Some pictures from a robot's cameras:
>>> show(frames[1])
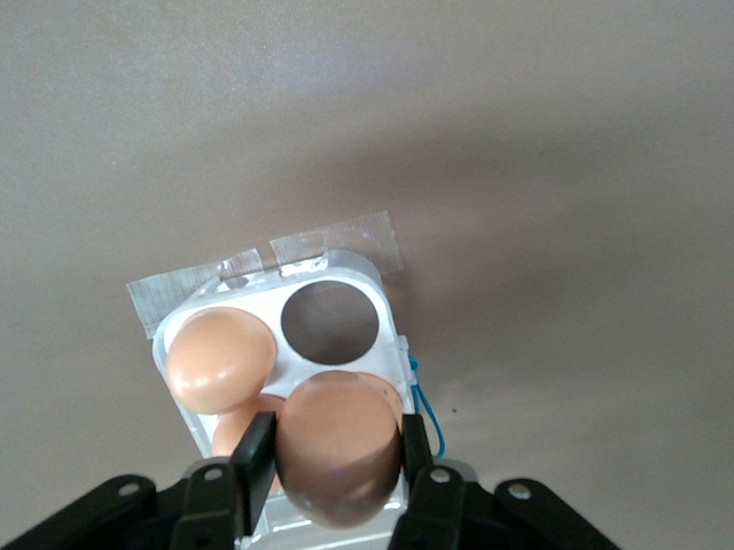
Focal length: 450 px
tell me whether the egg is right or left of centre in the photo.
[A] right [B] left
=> [B]
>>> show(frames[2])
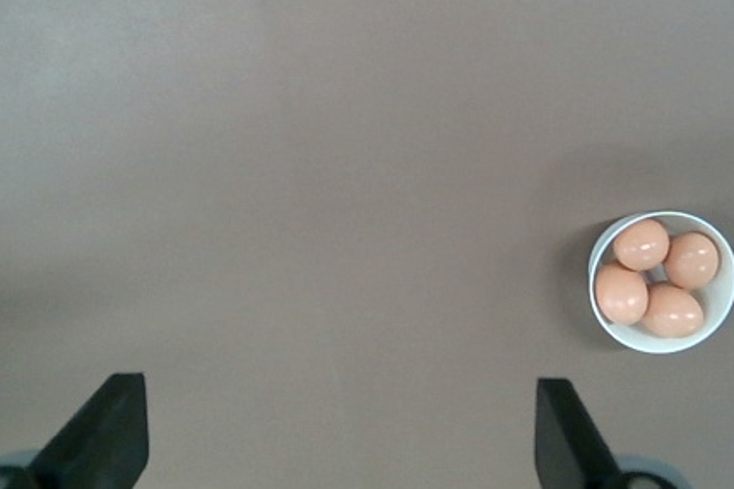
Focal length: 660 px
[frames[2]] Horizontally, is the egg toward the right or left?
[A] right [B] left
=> [A]
